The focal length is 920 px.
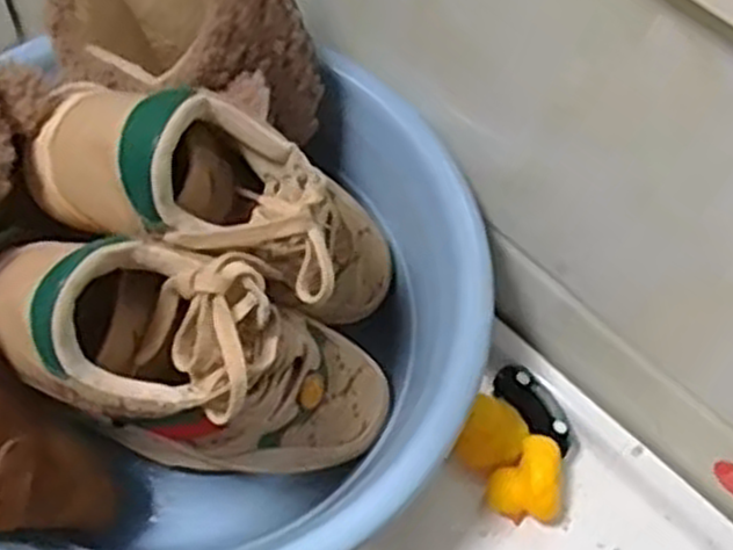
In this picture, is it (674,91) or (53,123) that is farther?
(53,123)

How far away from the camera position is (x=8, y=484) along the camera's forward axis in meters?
0.43

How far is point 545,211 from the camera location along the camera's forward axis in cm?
52.3

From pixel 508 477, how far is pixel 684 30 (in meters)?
0.29

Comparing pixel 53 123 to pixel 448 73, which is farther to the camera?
pixel 448 73

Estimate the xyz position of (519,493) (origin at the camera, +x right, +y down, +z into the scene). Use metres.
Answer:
(0.091, 0.130, 0.546)

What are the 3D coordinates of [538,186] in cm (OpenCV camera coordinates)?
(9.6, -4.9, 51.1)

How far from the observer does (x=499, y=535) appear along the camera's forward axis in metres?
0.56

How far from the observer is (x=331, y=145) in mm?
586

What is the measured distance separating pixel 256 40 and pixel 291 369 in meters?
0.17

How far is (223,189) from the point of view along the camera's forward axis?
1.493 feet

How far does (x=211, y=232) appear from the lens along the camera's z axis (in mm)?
406

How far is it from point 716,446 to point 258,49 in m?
0.35

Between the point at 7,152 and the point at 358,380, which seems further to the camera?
the point at 358,380

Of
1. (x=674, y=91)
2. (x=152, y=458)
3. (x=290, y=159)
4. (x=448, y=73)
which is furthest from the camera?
(x=152, y=458)

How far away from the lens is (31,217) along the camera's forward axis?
0.49 meters

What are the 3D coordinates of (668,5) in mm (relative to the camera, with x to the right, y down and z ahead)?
(121, -108, 368)

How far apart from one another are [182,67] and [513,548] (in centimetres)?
33.9

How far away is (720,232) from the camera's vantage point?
1.382ft

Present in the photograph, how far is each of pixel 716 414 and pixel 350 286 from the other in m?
0.23

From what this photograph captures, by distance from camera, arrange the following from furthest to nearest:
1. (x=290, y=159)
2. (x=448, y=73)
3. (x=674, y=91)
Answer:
(x=448, y=73)
(x=290, y=159)
(x=674, y=91)

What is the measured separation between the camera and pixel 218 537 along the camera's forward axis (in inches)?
21.39

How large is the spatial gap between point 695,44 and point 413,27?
0.17 metres
